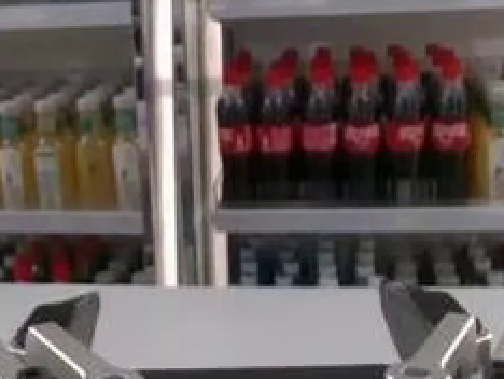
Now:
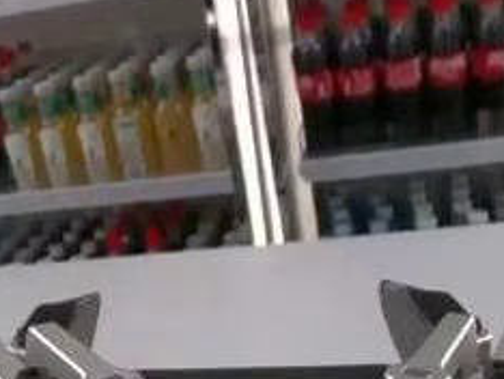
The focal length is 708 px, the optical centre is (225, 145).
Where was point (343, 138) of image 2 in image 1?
[258, 193]
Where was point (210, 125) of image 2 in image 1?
[128, 165]
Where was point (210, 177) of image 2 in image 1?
[123, 216]
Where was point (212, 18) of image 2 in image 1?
[140, 61]
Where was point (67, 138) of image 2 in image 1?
out of view
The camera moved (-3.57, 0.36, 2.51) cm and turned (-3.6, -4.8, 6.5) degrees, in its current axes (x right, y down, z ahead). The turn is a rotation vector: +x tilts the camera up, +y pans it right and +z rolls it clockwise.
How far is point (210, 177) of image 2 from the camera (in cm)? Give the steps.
Same point in image 1: (123, 216)
Lens distortion: small
Without the rotation = (123, 216) rotated by (3.6, 4.8, -6.5) degrees = (189, 179)
Parallax in x = 189 - 210 = -21 px
Pixels from centre = 189 - 225 = -36 px
Depth = (focal length * move right - pixels from centre * move ahead) / parallax = (708 * (-3.57) - (-36) * 2.51) / (-21) = (-2527.56 - (-90.36)) / (-21) = -2437.2 / (-21) = 116.1 cm
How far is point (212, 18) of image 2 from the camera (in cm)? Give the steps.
Same point in image 1: (140, 61)
Lens distortion: small
Without the rotation = (140, 61) rotated by (3.6, 4.8, -6.5) degrees = (188, 23)
Parallax in x = 188 - 212 = -24 px
Pixels from centre = 188 - 225 = -37 px
Depth = (focal length * move right - pixels from centre * move ahead) / parallax = (708 * (-3.57) - (-37) * 2.51) / (-24) = (-2527.56 - (-92.87)) / (-24) = -2434.69 / (-24) = 101.4 cm
